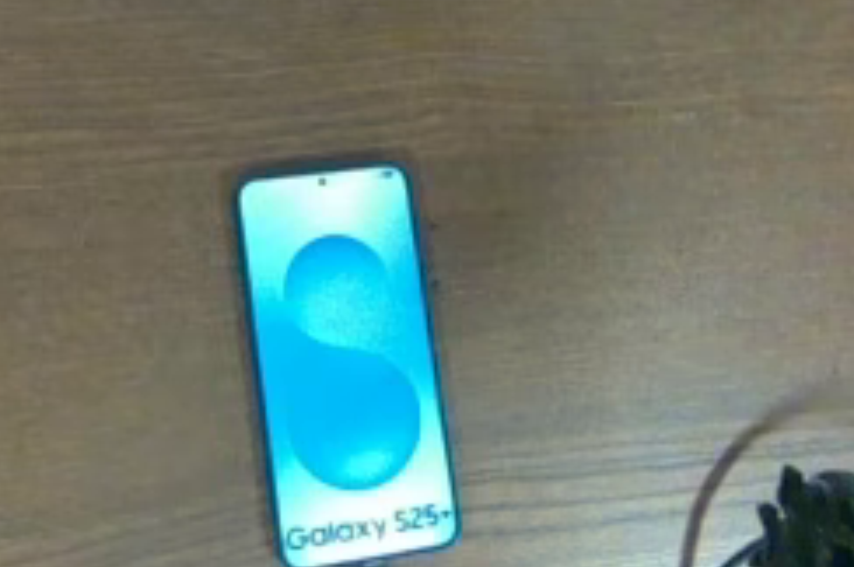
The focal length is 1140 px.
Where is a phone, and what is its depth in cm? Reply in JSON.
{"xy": [323, 222], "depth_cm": 47.6}
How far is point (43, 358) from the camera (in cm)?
45.4
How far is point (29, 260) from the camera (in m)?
0.461
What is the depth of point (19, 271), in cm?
45.9
